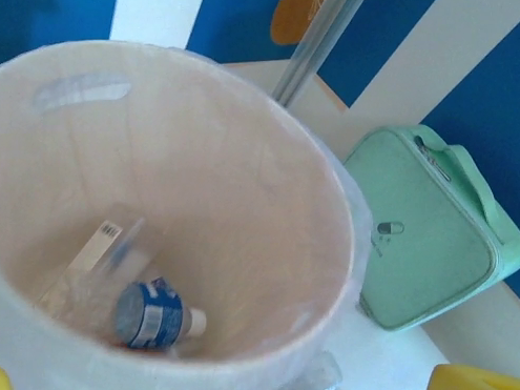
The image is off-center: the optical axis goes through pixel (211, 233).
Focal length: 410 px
the fingertips are the origin. camera axes are x right, y down, z forward. where is the blue bottle, in millimeters? (-59, 43, 294)
